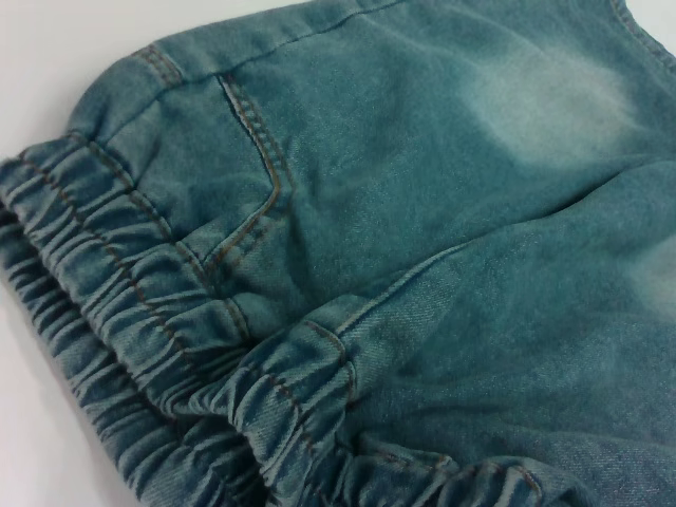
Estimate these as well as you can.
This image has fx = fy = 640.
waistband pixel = <158, 349>
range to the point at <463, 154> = 31.9 cm
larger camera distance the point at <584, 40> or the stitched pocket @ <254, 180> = the point at <584, 40>
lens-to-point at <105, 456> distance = 19.6 cm
